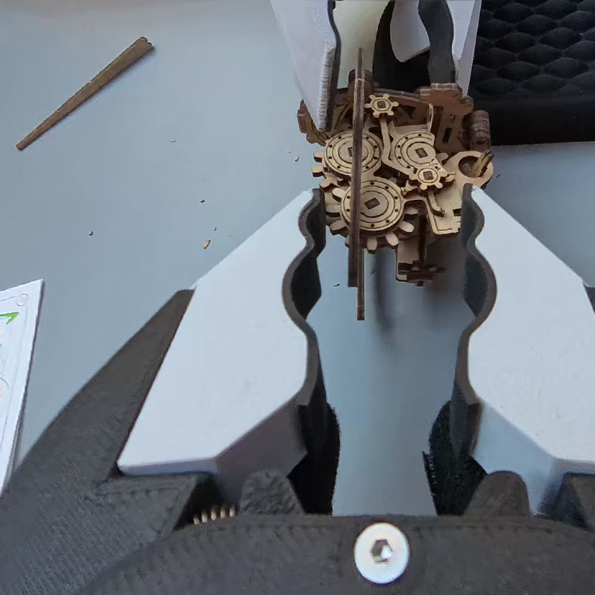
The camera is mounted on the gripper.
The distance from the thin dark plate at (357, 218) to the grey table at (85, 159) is 0.219 metres.
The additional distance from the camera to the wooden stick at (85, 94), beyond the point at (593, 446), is 0.254 metres.
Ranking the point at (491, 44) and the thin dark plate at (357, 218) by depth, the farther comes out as the point at (491, 44).
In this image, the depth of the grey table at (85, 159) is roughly 0.294 metres.
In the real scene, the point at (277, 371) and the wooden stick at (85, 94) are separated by 0.303 metres, point to point.
